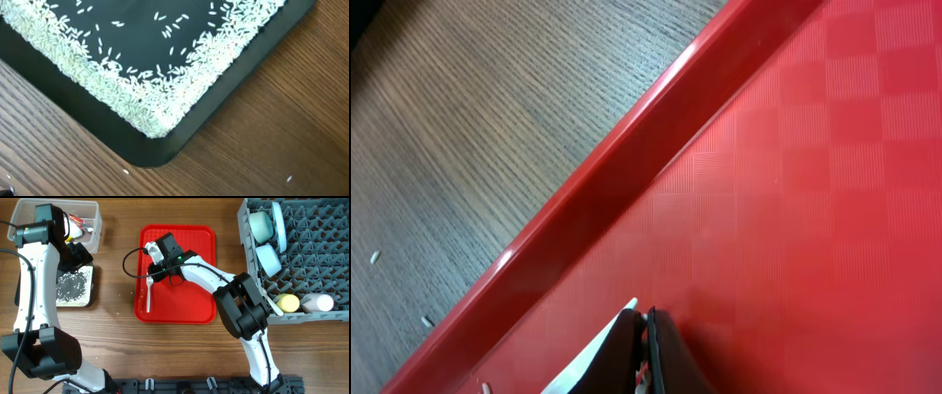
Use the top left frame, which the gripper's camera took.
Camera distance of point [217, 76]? 265 mm.
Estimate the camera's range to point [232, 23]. 254 mm.
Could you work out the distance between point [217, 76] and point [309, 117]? 81 mm.
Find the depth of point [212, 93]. 265 mm.
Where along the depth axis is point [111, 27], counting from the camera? 265 mm.
